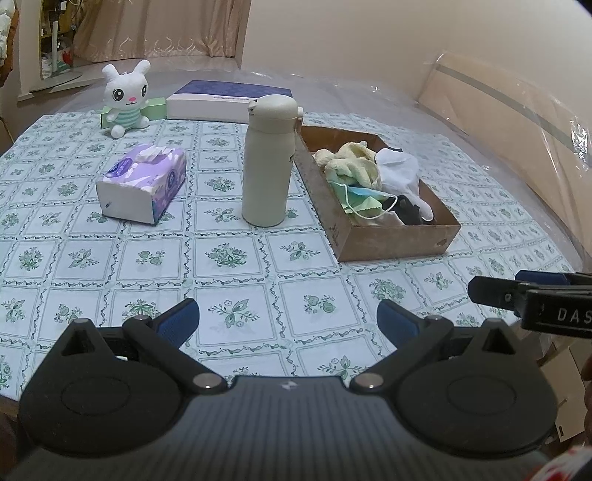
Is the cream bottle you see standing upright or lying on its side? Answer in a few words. standing upright
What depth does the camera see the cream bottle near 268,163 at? Maybe 34.3cm.
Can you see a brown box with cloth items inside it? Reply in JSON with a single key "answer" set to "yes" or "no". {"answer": "yes"}
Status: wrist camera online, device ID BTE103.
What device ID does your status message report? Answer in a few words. BTE103
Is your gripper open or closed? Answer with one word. open
